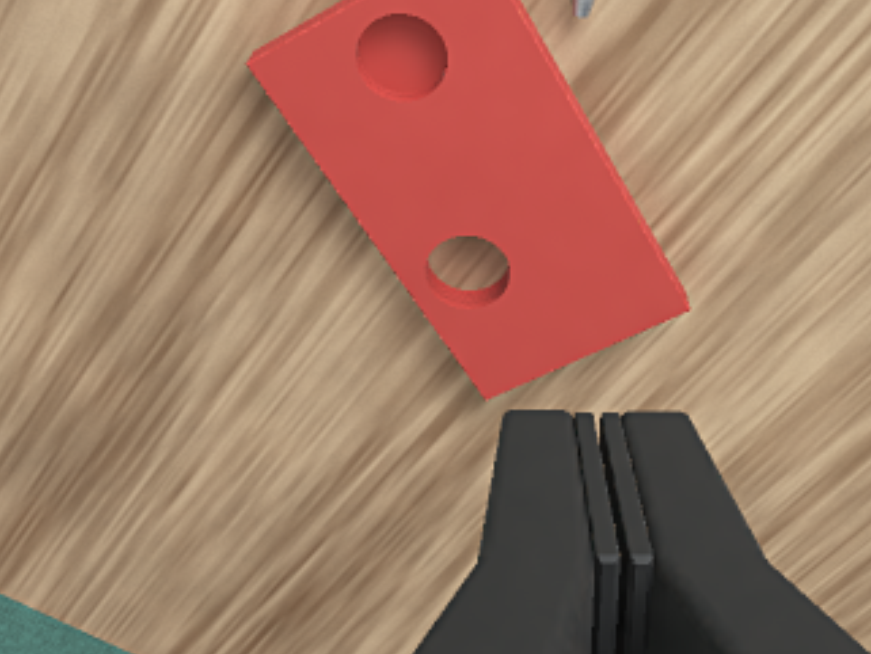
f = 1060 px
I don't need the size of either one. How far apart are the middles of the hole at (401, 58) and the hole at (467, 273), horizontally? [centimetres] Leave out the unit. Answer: 7.3
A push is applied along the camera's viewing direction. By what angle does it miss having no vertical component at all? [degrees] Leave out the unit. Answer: 55
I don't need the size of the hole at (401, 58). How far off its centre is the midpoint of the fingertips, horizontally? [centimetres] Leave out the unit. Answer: 5.3
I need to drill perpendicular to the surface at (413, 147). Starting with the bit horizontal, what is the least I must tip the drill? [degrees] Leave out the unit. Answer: 90
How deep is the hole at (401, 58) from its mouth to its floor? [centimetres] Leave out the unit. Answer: 0.7
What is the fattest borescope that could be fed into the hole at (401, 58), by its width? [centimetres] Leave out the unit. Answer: 2.6
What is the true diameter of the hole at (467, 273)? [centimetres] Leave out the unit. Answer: 2.7
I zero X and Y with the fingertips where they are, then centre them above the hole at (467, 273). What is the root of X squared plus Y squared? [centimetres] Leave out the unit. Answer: 10.7
